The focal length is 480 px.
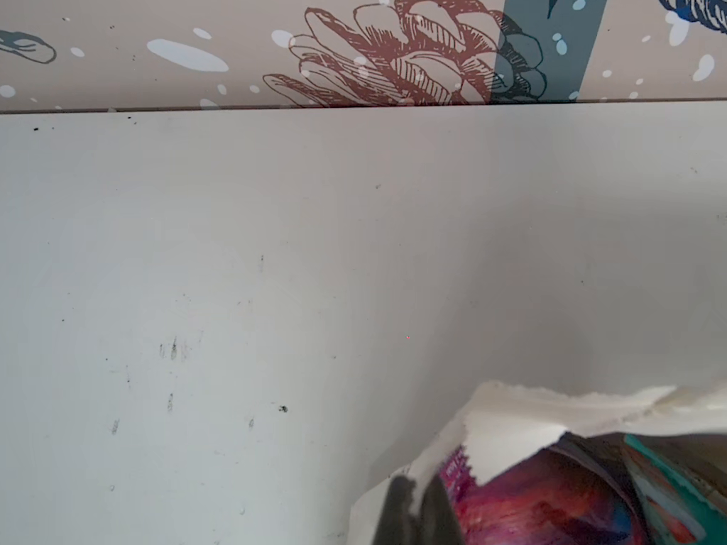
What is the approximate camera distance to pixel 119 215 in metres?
0.44

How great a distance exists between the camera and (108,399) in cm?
39.0

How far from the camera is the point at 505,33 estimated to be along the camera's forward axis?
0.39 meters

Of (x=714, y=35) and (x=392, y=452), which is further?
(x=714, y=35)

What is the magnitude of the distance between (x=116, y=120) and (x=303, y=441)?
33.6 centimetres

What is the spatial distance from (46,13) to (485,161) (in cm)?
38.4

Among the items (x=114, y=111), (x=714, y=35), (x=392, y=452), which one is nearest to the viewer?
(x=392, y=452)

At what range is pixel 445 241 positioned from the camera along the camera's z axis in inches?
15.84

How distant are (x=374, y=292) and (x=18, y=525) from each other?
28.3cm

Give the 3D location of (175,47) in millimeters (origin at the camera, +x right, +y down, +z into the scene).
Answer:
(-163, -188, 427)

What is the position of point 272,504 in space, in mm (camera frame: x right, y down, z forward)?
(-59, 146, 353)

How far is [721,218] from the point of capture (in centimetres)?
38.1

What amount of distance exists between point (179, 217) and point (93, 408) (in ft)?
0.50

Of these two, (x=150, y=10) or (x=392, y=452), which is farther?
(x=150, y=10)

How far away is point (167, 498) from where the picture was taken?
36.3 centimetres

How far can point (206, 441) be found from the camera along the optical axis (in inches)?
14.65

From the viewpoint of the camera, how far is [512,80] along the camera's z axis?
43.7 cm

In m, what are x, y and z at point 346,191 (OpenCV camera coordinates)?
(-0.012, -0.070, 0.428)

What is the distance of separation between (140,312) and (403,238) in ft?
0.72

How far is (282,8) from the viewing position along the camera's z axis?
38.6 cm

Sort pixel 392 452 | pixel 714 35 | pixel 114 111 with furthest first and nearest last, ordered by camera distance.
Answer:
pixel 114 111 → pixel 714 35 → pixel 392 452

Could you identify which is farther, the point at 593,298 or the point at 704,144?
the point at 704,144

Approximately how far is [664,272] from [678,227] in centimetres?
4.4
